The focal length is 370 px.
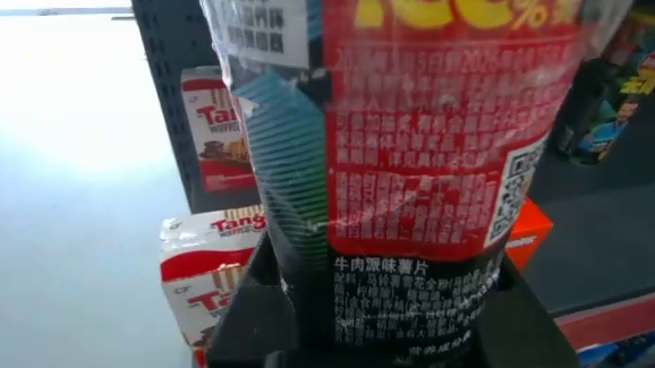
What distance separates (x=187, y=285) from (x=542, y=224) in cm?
25.8

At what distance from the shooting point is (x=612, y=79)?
43.0 centimetres

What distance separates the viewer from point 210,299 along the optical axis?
22.4 cm

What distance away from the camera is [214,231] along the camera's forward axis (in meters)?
0.227

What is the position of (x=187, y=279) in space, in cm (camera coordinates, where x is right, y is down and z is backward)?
(-7.6, 5.2, -20.5)

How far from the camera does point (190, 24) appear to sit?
0.373m

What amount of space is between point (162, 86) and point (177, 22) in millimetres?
67

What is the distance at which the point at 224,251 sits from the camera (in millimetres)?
215

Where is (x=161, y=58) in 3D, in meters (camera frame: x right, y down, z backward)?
(-0.163, -0.124, -0.379)

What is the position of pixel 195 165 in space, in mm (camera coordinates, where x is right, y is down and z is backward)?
(-147, -20, -428)

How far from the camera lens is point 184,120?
1.336 feet

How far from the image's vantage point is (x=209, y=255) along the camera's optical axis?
21.3cm

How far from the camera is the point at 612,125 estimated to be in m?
0.456

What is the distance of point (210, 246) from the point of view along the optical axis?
8.56 inches
